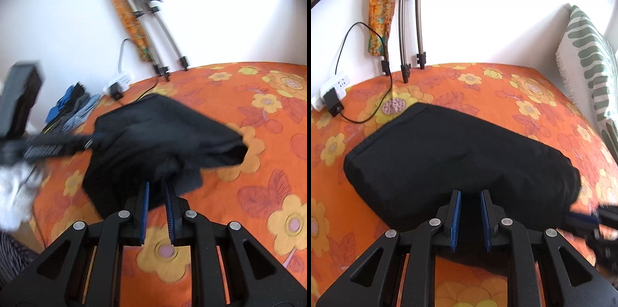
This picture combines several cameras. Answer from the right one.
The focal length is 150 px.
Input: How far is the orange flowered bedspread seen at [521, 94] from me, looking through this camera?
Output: 0.348 m
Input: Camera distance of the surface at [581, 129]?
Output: 0.323 m
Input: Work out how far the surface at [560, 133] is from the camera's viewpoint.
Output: 0.289 m
